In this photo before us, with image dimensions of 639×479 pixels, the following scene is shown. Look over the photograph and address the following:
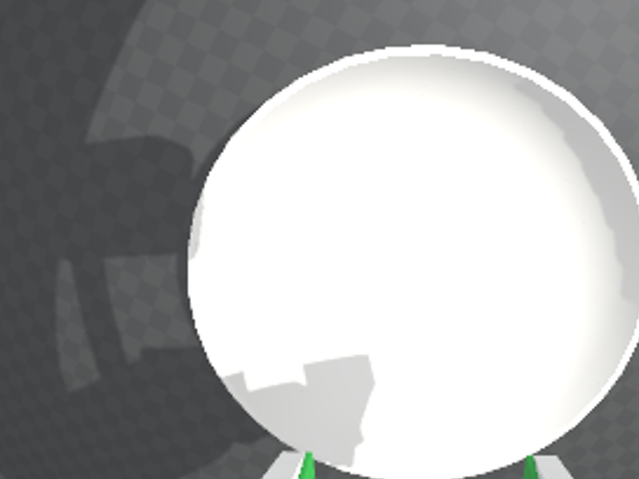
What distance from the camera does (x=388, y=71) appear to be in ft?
0.63

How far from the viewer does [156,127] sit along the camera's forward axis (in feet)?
0.84

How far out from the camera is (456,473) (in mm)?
225

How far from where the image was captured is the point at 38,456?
0.34 meters

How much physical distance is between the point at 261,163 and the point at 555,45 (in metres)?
0.14

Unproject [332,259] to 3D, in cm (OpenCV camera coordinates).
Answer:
(0.6, 0.9, 25.9)

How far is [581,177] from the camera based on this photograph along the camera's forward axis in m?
0.20

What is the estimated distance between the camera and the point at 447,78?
7.70 inches

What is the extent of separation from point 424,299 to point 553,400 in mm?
78

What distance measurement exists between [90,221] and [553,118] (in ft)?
0.74

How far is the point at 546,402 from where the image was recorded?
22.6 cm

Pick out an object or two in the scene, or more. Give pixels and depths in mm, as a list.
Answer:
- bowl (421, 264): 255 mm

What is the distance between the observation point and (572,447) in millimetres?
280

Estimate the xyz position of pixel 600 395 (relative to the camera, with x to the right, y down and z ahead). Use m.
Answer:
(0.118, 0.065, 0.204)
